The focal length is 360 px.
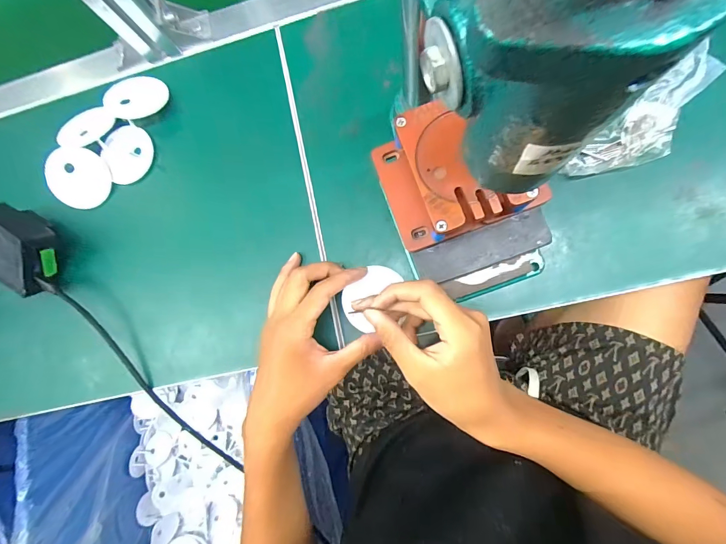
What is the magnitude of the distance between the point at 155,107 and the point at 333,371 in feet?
1.092

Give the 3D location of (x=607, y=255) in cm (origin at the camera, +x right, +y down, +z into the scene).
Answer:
(21.6, -1.5, 32.0)

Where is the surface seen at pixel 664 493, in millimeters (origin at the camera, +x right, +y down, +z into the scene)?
(229, 168, 275)

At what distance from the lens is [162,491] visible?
75.6 centimetres

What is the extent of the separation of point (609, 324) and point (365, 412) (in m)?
0.330

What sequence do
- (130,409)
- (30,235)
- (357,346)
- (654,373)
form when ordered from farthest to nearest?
(130,409) > (654,373) > (30,235) > (357,346)

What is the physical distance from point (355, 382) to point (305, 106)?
13.75 inches

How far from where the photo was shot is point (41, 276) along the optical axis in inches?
14.42

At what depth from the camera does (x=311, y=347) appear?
295mm

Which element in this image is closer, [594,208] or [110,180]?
[594,208]

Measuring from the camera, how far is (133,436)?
75.4cm

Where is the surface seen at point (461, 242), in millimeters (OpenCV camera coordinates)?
(74, -22, 272)

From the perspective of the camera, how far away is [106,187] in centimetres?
38.8

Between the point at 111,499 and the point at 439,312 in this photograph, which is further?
the point at 111,499

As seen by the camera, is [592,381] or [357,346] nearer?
[357,346]

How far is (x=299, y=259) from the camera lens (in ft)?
1.157

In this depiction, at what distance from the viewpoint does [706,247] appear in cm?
30.7

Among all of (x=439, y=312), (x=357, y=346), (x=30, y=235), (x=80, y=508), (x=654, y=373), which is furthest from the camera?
(x=80, y=508)

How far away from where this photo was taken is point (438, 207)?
0.238m

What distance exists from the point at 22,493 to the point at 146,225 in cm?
50.6

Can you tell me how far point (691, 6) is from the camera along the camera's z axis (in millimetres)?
73

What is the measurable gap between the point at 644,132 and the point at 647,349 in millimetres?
257

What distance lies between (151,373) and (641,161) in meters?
0.507
